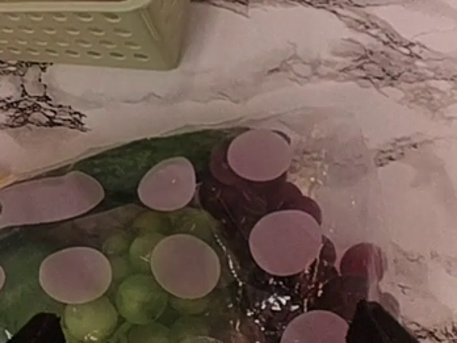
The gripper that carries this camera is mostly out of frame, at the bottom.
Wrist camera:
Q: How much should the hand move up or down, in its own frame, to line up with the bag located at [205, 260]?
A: Down: 0.033 meters.
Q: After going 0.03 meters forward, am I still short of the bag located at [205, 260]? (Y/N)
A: Y.
